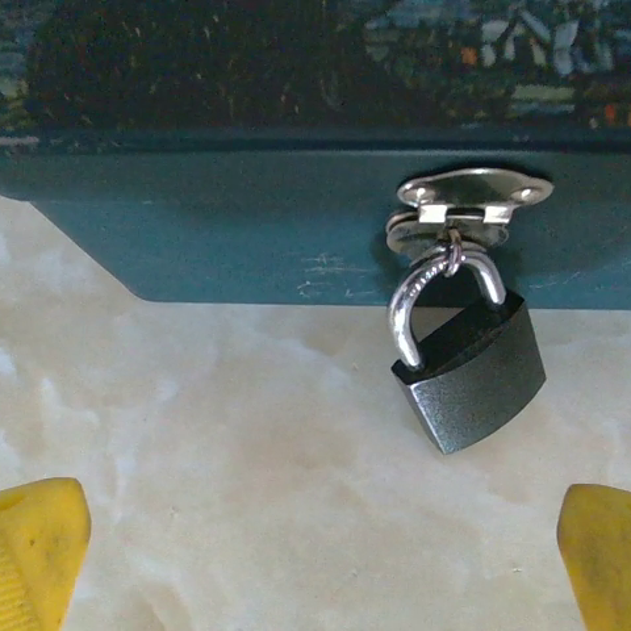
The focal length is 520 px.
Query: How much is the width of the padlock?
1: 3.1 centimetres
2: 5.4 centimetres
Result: 1
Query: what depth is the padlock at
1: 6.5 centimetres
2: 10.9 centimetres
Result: 2
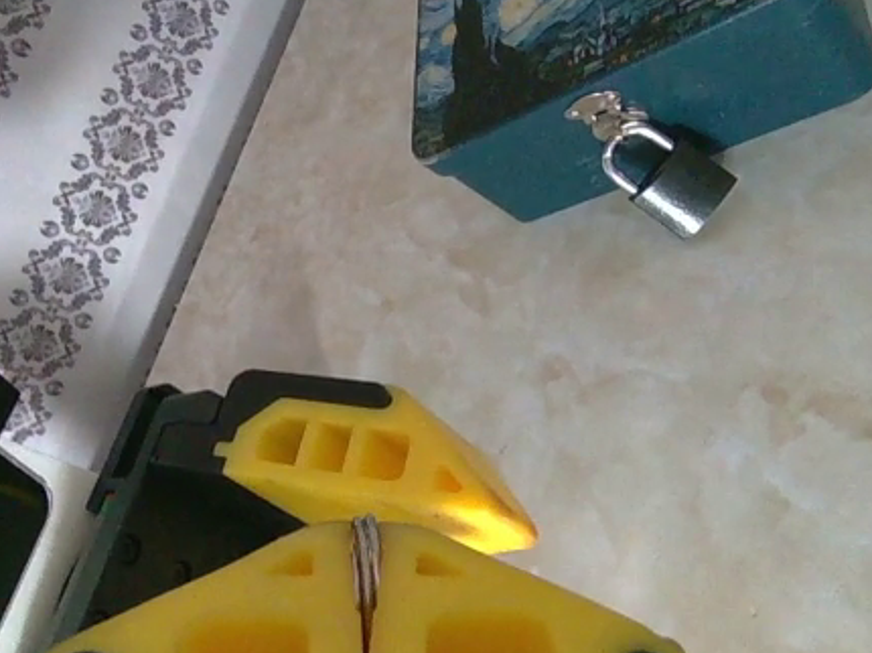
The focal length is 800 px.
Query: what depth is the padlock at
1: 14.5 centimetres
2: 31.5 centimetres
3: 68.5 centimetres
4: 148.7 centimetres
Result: 2
